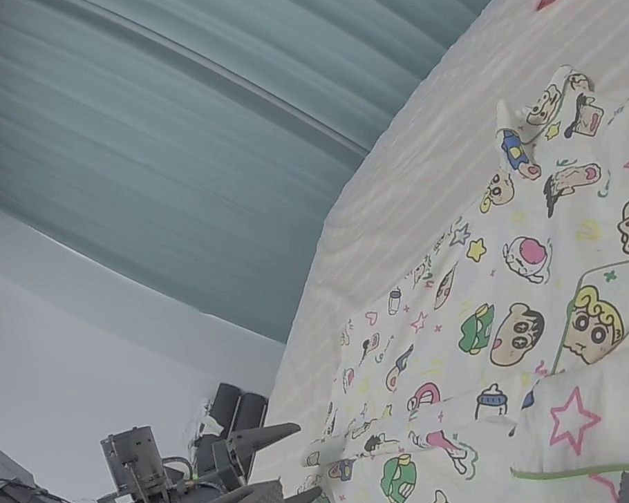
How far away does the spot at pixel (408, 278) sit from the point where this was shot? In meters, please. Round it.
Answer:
0.45
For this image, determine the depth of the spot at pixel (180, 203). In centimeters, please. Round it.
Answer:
209
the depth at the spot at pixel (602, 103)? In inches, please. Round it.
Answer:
8
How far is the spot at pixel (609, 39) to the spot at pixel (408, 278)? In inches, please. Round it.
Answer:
15
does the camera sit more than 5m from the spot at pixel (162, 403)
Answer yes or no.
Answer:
no
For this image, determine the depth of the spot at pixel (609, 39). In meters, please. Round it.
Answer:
0.27
